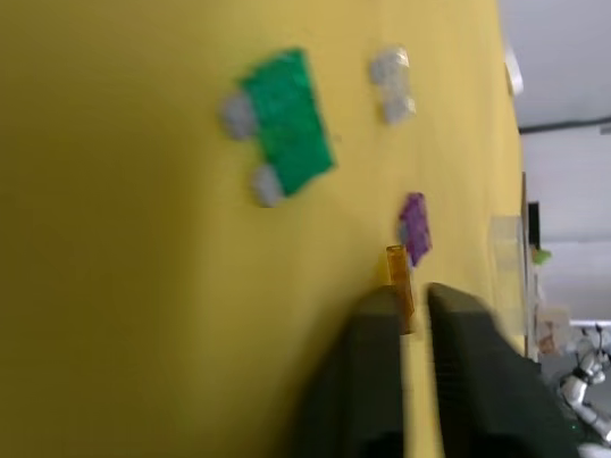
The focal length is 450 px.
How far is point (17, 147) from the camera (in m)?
0.037
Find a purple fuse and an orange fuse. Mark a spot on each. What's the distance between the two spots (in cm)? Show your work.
Purple fuse: pixel (415, 225), depth ≈ 13.0 cm
Orange fuse: pixel (399, 285), depth ≈ 10.6 cm
Difference across the image ≈ 1.7 cm
Depth difference = 13.0 − 10.6 = 2.4 cm
Total distance = √(difference across the image² + depth difference²) = √(1.7² + 2.4²) = 2.9 cm
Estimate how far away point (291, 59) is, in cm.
6.7
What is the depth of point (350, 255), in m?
0.094
